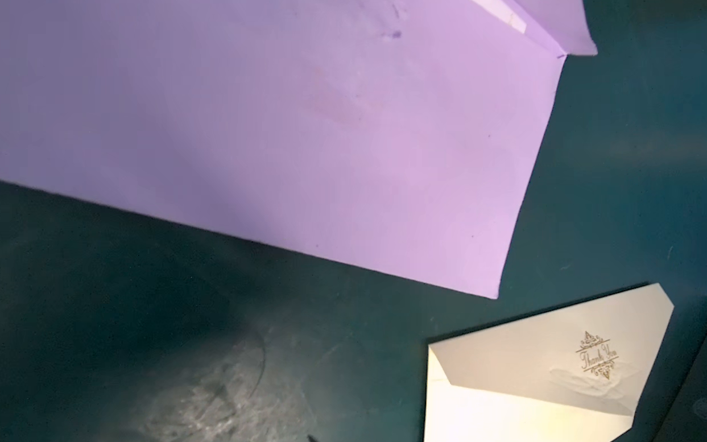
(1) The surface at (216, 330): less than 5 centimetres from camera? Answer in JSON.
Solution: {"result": false}
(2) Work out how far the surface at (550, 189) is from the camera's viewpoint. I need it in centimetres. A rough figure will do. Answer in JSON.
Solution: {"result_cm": 18}
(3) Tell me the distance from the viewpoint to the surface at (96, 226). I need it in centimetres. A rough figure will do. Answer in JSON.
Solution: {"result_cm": 9}
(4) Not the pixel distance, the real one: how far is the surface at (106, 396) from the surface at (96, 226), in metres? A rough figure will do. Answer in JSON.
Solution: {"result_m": 0.04}
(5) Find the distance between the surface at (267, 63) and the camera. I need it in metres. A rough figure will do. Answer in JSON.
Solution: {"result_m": 0.11}
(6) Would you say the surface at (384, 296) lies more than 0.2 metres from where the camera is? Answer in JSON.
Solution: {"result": false}
